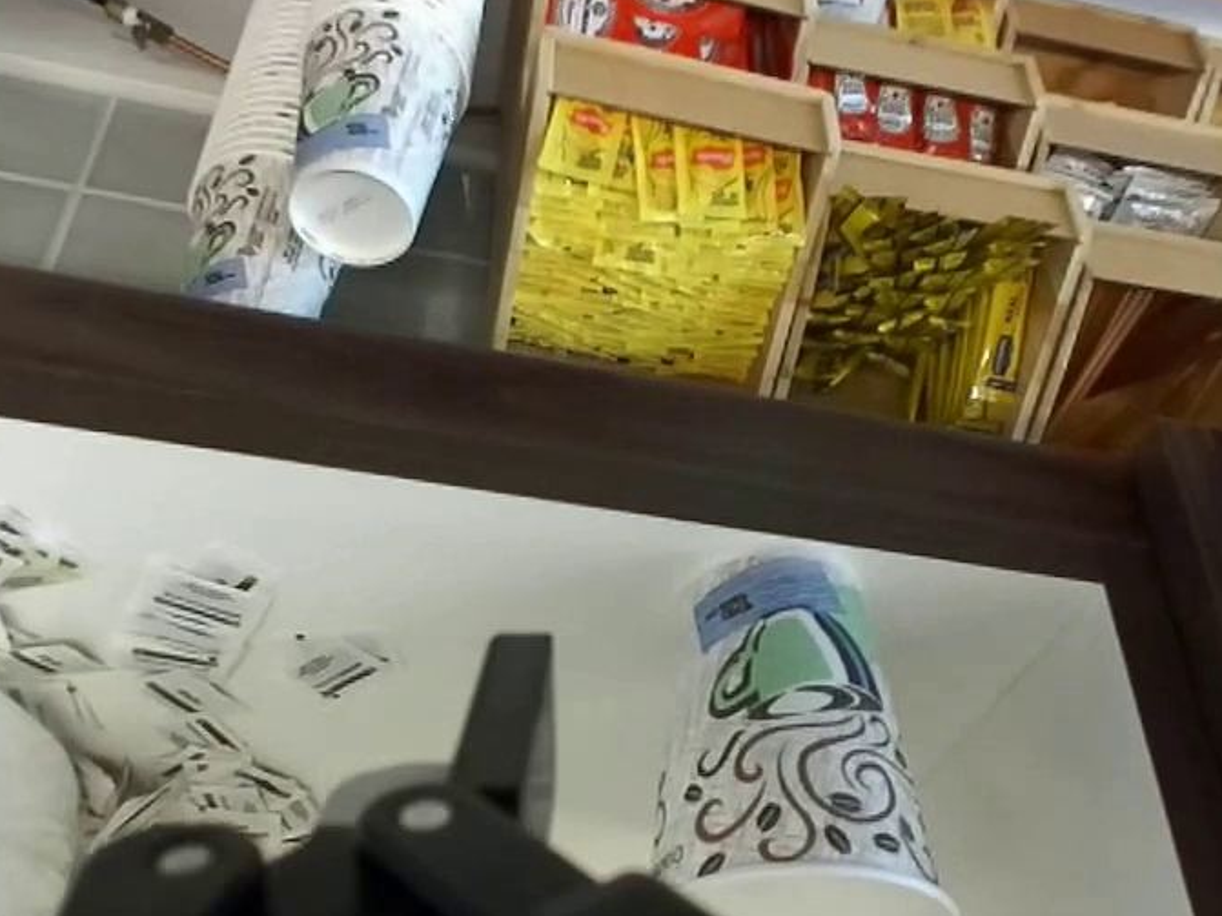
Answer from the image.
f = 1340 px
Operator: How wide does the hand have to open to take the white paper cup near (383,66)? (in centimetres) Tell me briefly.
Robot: Maybe 7 cm.
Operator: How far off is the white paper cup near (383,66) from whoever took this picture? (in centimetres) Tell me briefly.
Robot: It's about 65 cm away.
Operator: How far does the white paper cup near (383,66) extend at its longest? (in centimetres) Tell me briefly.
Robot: It comes to about 13 cm.
